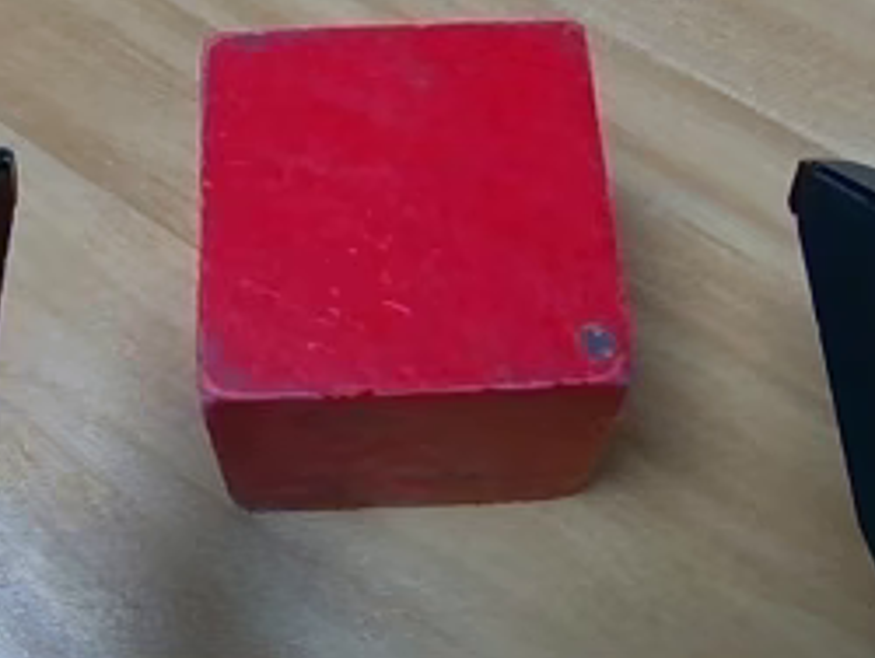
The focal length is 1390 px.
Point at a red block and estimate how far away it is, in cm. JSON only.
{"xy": [411, 215], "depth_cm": 12.9}
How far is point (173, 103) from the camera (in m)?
0.18
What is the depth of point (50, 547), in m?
0.15
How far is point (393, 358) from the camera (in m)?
0.12
